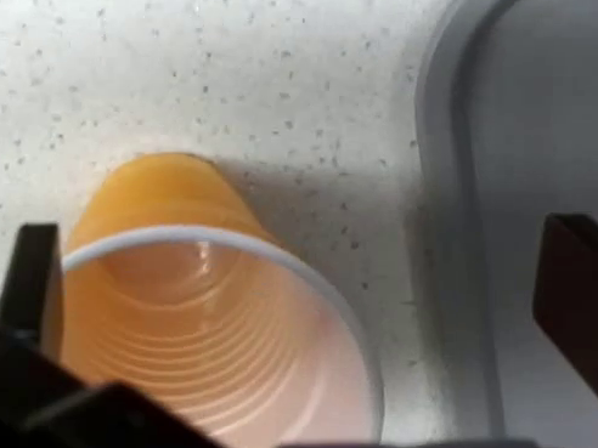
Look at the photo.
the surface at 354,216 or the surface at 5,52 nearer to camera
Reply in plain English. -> It looks like the surface at 5,52 is nearer.
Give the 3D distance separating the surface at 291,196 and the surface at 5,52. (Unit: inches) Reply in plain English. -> Approximately 4.4 in.
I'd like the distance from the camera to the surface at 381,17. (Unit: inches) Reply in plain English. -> 11.8 in or so.
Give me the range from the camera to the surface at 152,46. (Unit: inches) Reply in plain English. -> 11.4 in, roughly.
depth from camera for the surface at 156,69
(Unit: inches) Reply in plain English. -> Looks like 11.5 in.
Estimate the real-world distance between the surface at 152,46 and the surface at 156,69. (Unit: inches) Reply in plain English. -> Roughly 0.3 in.
